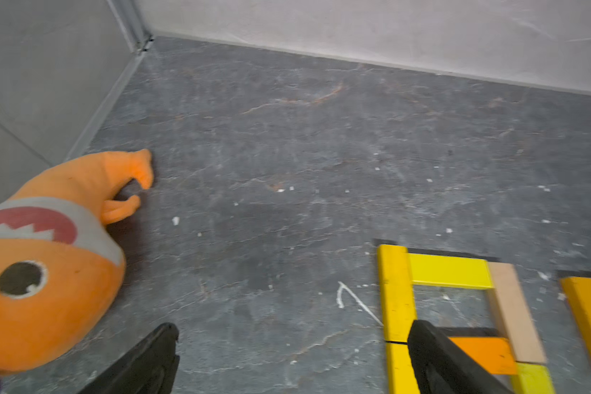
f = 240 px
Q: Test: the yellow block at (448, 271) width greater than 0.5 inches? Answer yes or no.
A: yes
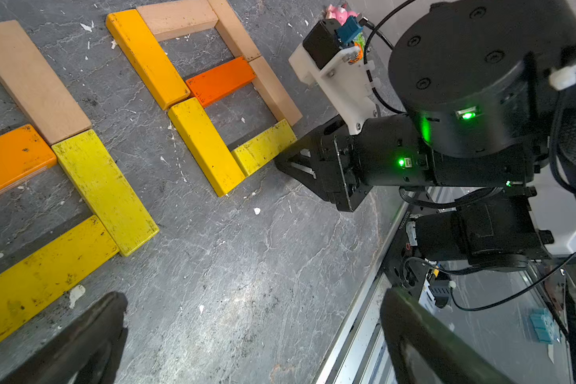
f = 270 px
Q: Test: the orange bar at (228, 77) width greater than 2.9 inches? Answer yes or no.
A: no
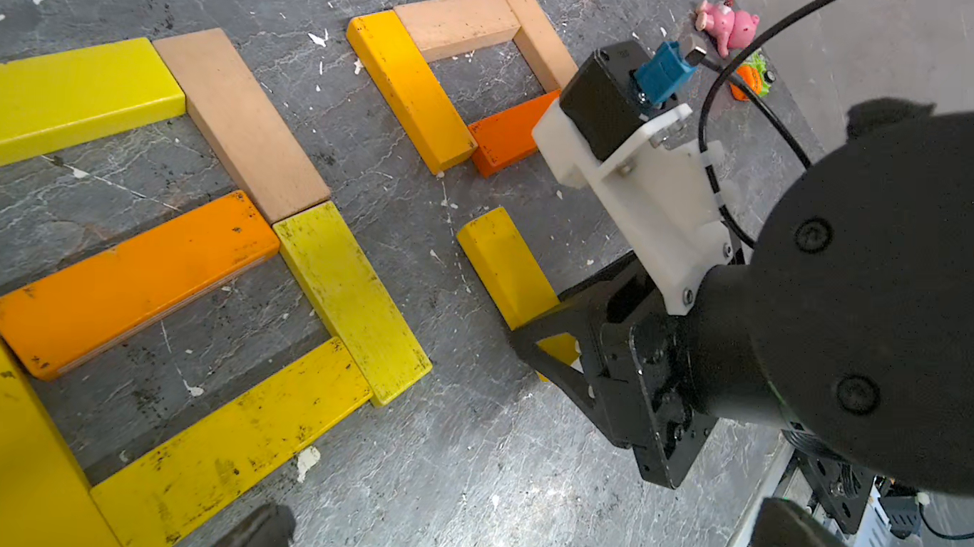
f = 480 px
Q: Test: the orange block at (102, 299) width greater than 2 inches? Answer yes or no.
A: no
